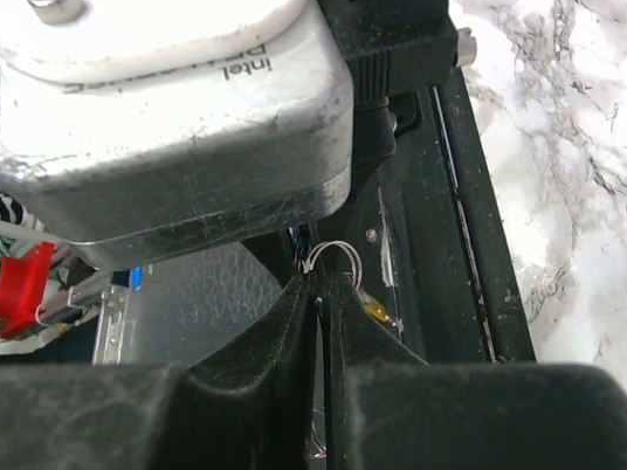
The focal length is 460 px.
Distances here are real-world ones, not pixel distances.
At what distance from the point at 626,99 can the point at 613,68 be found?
1.05 inches

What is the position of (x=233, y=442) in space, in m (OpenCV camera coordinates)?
(-0.009, 0.024, 0.053)

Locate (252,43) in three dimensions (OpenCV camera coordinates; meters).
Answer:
(-0.007, -0.022, 0.052)

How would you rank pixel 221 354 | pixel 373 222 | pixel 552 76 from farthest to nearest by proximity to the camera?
pixel 373 222 → pixel 552 76 → pixel 221 354

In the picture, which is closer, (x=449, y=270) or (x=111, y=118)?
(x=111, y=118)

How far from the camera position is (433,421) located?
1.19 inches

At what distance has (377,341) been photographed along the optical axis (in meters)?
0.086

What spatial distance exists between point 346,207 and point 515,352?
0.646 feet

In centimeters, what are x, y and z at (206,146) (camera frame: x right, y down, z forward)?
(-1.1, -1.0, 5.0)

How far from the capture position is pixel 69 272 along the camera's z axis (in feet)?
2.824

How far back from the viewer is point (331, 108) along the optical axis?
0.051 metres

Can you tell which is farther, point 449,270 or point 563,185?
point 449,270

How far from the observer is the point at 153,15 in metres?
0.050

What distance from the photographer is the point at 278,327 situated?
0.096m

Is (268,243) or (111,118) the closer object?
(111,118)

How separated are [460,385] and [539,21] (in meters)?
0.390

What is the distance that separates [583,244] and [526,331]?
0.065 meters

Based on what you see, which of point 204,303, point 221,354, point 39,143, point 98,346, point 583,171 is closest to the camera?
point 39,143

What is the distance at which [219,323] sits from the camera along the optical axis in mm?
508

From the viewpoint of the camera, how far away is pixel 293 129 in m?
0.051

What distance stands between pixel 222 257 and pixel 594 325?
0.389m

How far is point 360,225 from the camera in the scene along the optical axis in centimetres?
40.4

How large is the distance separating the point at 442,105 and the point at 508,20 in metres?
0.085
